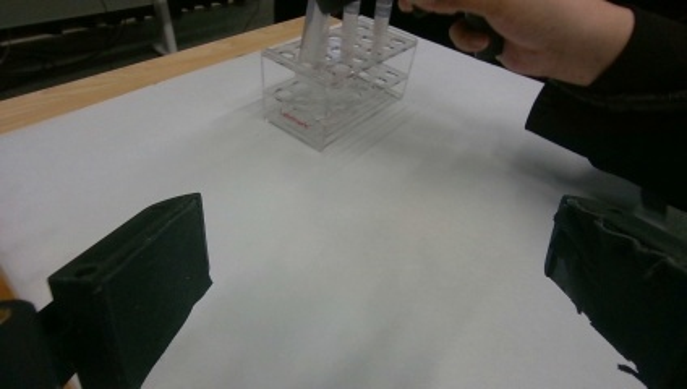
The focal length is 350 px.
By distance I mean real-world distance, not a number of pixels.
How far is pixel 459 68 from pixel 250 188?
37.9 centimetres

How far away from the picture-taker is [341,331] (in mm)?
215

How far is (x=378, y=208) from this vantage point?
295 millimetres

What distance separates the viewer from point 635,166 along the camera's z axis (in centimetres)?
30.3

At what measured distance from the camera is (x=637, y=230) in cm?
6.8

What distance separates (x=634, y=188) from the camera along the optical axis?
1.154ft

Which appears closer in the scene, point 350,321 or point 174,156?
point 350,321

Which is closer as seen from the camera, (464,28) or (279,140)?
(464,28)

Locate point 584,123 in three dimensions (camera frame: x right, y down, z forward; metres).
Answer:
(0.212, -0.063, 0.308)

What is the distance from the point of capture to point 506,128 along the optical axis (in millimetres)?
409

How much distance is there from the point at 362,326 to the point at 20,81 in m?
1.875

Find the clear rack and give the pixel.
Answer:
(337,80)

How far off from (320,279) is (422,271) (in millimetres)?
74

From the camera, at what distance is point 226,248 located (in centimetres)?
24.8

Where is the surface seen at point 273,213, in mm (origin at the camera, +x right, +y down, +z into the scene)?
(-55, 14, 277)

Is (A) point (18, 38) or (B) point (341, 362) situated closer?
(B) point (341, 362)

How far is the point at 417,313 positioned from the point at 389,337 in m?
0.026

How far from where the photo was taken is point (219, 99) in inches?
15.12
